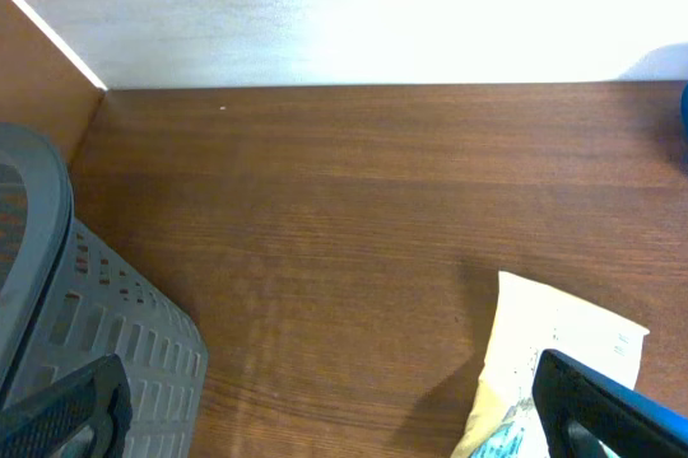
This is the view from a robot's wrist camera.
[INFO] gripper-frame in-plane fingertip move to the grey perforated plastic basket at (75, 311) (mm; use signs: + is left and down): [139, 64]
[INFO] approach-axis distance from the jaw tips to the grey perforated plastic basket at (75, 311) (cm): 10.8
